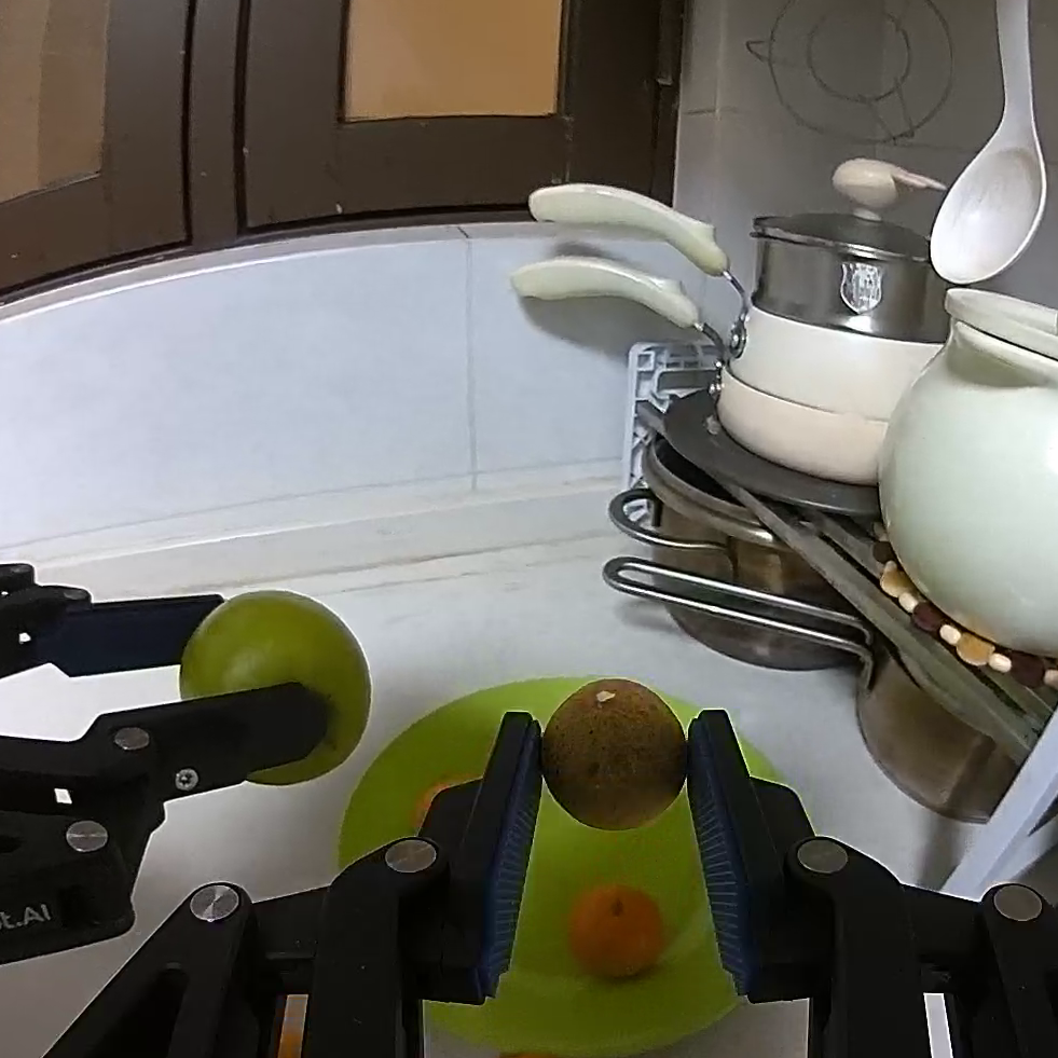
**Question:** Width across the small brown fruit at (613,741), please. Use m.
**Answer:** 0.027

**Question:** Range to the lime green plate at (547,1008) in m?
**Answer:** 0.223

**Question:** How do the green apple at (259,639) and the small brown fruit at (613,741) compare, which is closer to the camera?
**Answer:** small brown fruit

